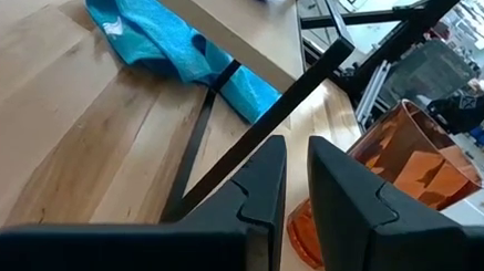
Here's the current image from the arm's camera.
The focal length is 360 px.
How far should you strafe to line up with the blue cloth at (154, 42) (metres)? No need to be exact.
0.13 left
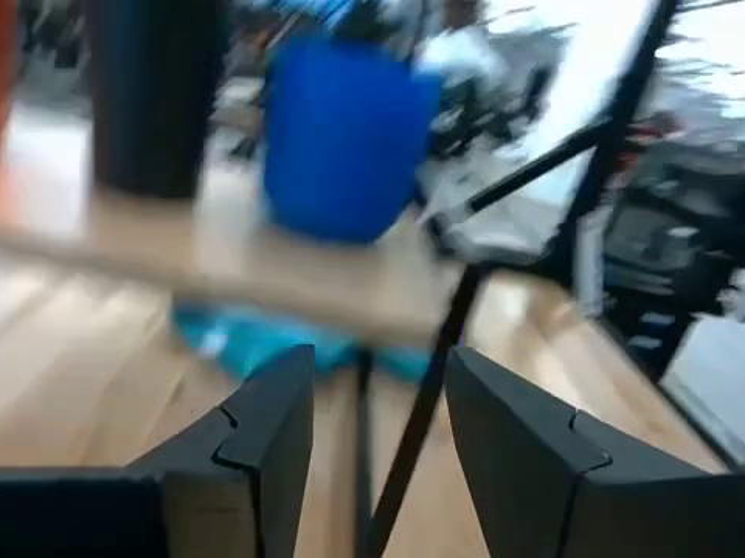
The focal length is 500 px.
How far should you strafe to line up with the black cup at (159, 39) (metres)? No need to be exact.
0.09 left
